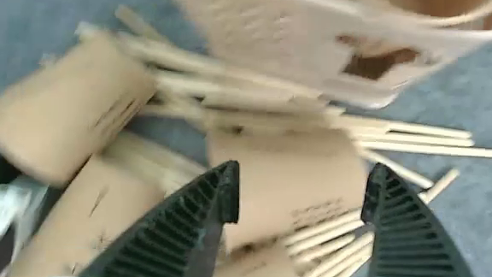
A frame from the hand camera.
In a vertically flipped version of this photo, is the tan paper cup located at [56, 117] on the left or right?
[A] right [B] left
B
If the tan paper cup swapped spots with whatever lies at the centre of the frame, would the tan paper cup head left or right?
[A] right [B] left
A
